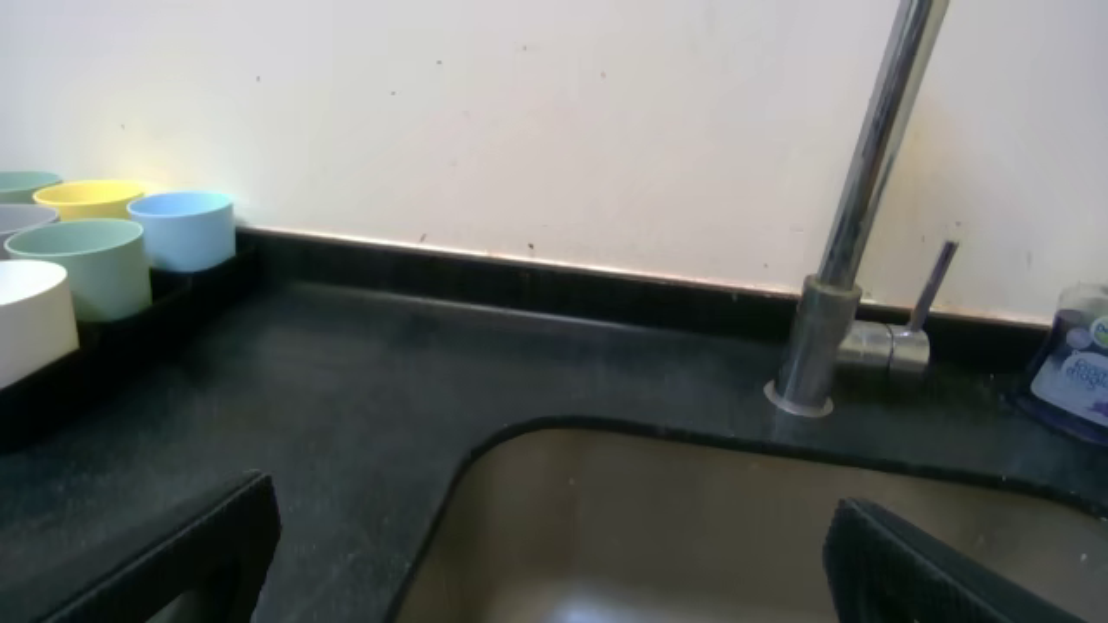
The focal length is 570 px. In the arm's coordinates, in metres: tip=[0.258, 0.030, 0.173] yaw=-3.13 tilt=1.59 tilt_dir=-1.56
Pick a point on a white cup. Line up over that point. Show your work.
White cup: pixel (37, 301)
Going straight down, the gripper lands: below the picture
Offset right in the picture ≈ -0.286 m
Offset up in the picture ≈ 0.206 m
Picture right, in the arm's axes = (cos(yaw), sin(yaw)) = (cos(-3.13), sin(-3.13)) = (-1.000, -0.012)
Picture up, in the arm's axes = (-sin(yaw), cos(yaw)) = (0.012, -1.000)
Move = offset right × picture right + offset up × picture up = -0.286 × (-1.000, -0.012) + 0.206 × (0.012, -1.000) = (0.288, -0.203) m
New position = tip + move = (0.258, 0.030) + (0.288, -0.203) = (0.546, -0.173) m
Length of the move = √(0.288² + (-0.203)²) = 0.352 m
Already lined up (within 0.02 m)? 0.352 ≥ 0.02, so no
